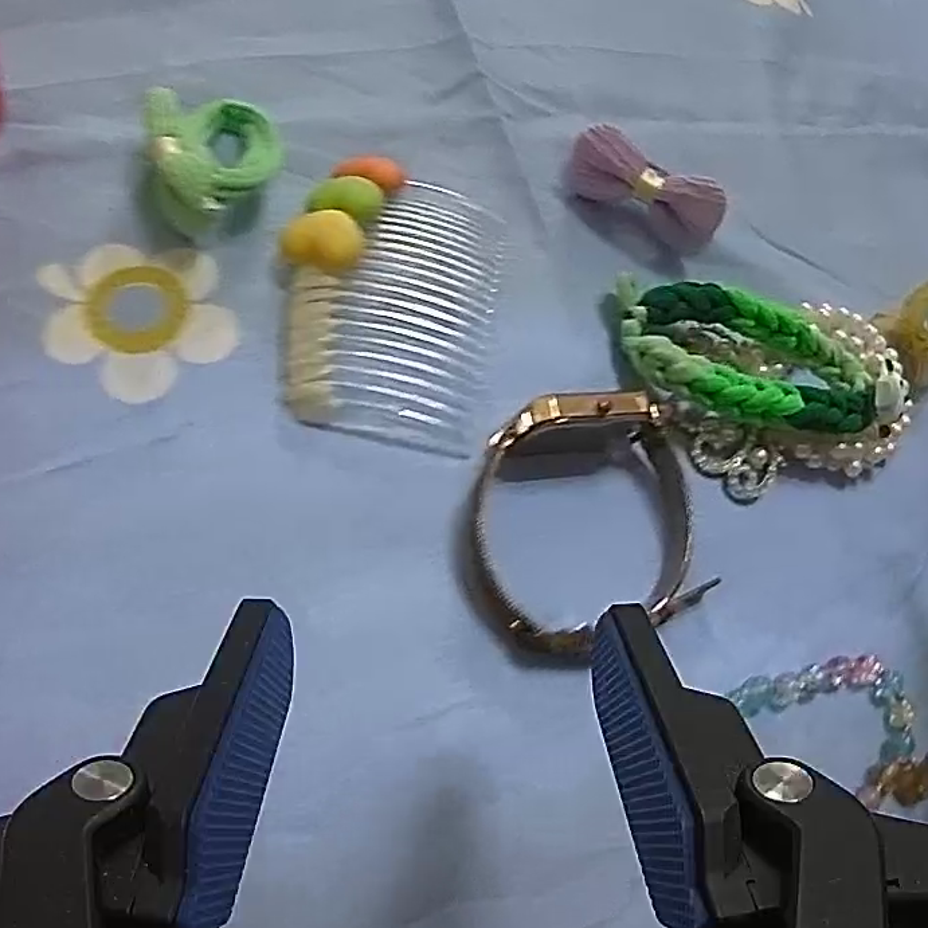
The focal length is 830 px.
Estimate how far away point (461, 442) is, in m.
0.20
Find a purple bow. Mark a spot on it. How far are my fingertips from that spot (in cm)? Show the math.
Where the fingertips would meet: pixel (439, 631), depth ≈ 13.1 cm
Purple bow: pixel (610, 169), depth ≈ 23.4 cm
Forward = object depth - fingertip depth = 23.4 - 13.1 = 10.3 cm
Right of the fingertips ≈ 5.0 cm
Down from the fingertips ≈ -10.7 cm
Distance = √(forward² + right² + down²) = √(10.3² + 5.0² + (-10.7)²) = 15.7 cm
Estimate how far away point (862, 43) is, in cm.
35.6
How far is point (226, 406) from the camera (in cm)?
18.5
